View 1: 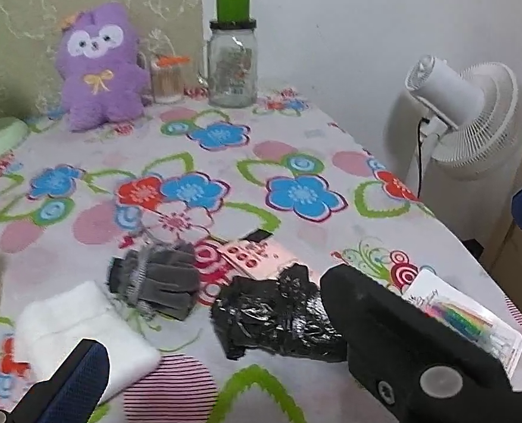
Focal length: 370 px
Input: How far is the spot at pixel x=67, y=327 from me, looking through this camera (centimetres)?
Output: 19.9 cm
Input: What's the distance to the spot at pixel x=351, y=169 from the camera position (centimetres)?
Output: 41.5 cm
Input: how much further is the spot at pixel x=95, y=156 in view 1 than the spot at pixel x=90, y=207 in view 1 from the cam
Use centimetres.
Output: 9.1 cm
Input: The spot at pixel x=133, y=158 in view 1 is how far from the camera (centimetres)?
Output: 42.6 cm
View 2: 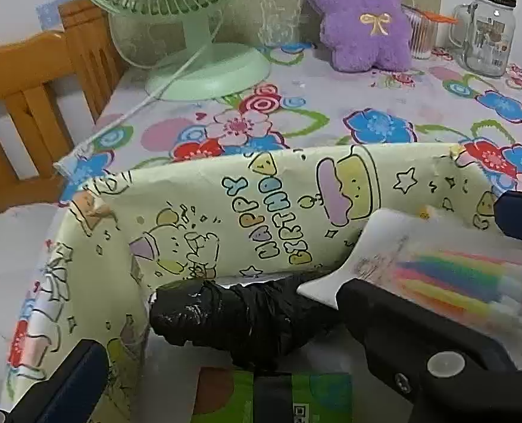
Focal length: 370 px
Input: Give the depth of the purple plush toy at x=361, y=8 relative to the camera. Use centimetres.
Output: 42.3 cm
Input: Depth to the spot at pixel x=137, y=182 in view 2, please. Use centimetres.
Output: 16.2 cm
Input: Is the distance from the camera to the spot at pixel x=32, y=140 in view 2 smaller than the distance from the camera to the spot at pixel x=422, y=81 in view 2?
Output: no
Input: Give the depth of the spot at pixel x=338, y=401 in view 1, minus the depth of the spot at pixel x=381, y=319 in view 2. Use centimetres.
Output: 11.0 cm
